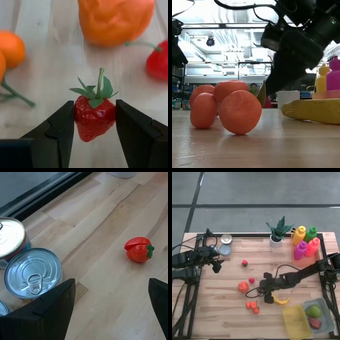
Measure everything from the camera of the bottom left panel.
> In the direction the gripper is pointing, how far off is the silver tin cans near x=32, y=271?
About 0.114 m.
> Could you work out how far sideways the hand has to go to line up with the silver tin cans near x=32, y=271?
Left by 0.113 m.
